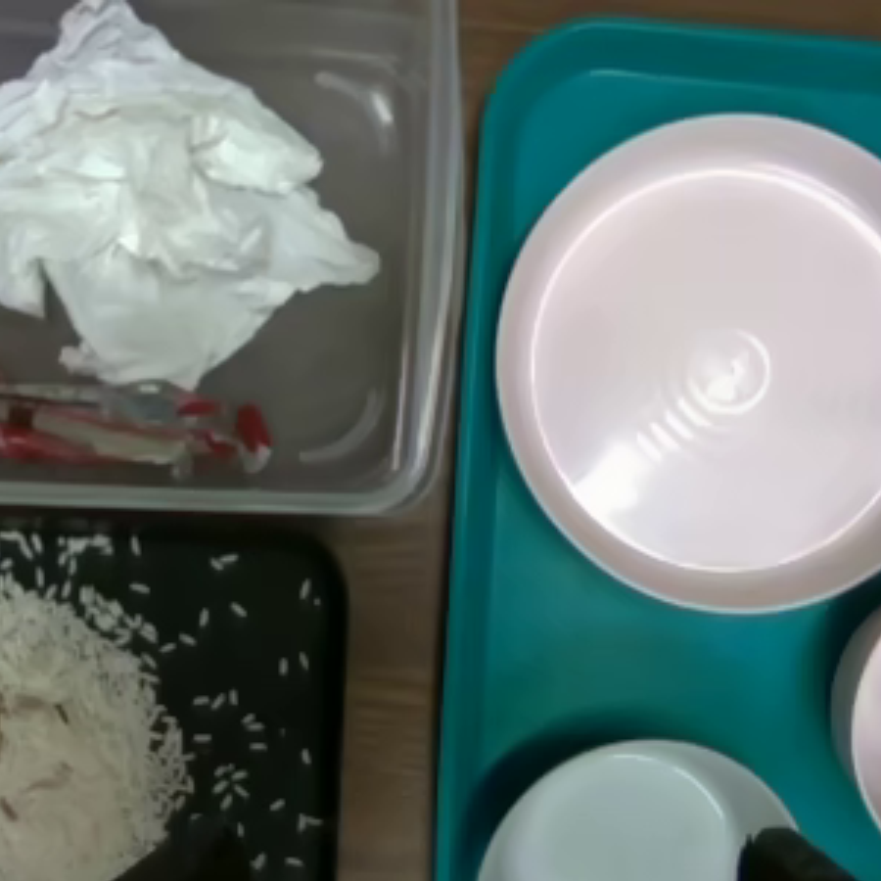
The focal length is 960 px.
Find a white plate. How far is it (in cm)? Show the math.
Location: (741, 356)
Opposite edges: (740, 115), (740, 609)
Size in pixels = 609 − 115 = 494 px
Actual size ≈ 18.7 cm
Depth = focal length × actual size ÷ size in pixels = 960 × 18.7 ÷ 494 = 36.3 cm
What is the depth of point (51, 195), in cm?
32.0
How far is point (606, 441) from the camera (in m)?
0.372
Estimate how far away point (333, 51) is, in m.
0.359
